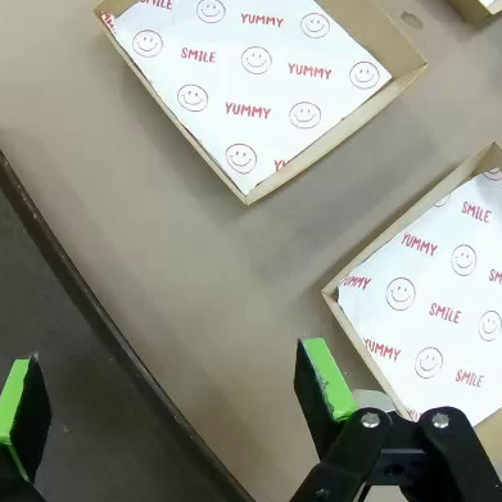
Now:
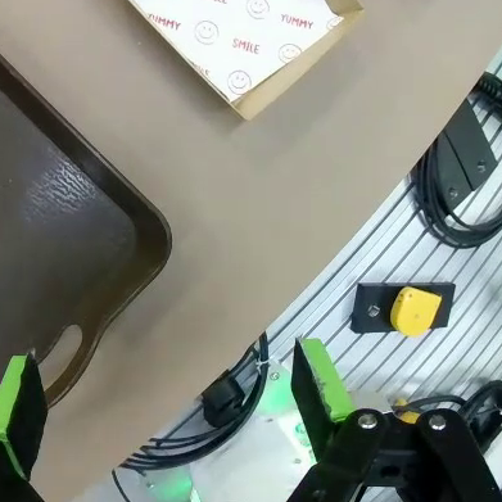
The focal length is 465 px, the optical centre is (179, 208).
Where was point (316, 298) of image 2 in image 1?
out of view
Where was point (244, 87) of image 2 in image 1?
hidden
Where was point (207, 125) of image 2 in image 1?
hidden
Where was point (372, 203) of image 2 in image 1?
out of view
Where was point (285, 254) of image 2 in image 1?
out of view
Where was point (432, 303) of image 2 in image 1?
out of view
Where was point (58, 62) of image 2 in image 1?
[236, 389]
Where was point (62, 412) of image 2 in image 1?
out of view
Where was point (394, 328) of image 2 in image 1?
out of view
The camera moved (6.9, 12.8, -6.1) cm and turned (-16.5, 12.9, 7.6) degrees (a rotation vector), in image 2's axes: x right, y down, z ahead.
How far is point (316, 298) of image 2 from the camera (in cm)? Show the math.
In image 1: out of view, so can't triangulate
Depth by eye ≈ 52.1 cm
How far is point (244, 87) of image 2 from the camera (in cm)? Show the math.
In image 1: hidden, so can't triangulate
Depth by eye ≈ 32.9 cm
